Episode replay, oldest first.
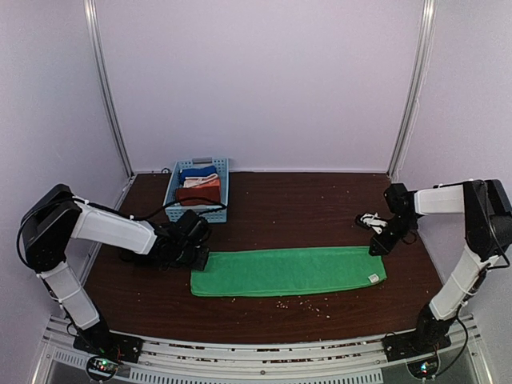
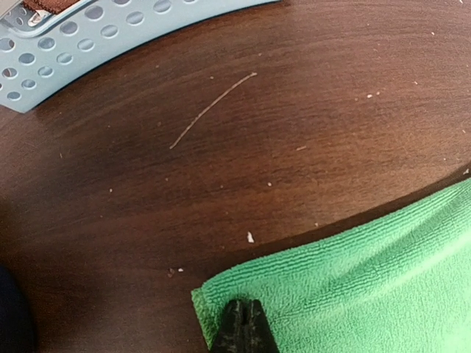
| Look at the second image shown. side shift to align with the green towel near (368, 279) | 5.2 cm to the right |
